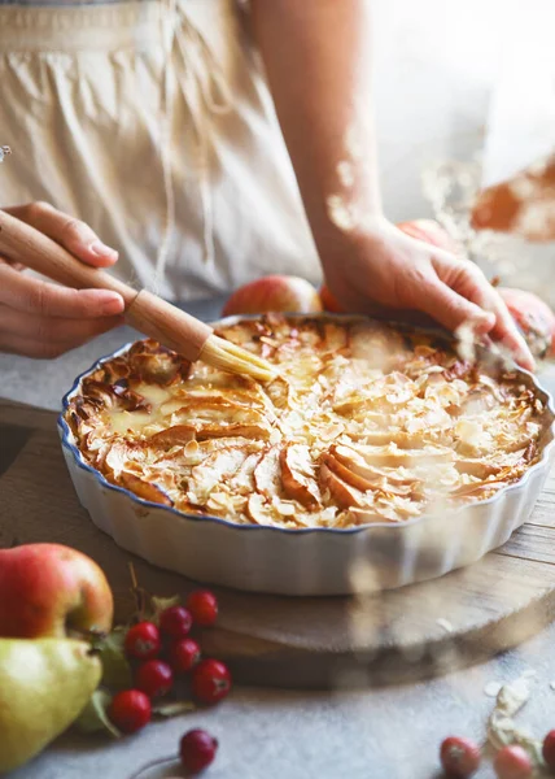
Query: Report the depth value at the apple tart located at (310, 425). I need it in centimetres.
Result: 81.0 cm
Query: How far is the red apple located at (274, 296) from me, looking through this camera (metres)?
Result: 1.019 m
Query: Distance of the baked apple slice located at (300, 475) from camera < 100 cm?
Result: yep
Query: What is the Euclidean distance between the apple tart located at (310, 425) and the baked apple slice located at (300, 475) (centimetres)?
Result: 6.9 cm
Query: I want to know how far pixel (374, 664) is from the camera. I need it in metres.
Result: 0.697 m
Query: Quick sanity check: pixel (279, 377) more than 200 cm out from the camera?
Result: nope
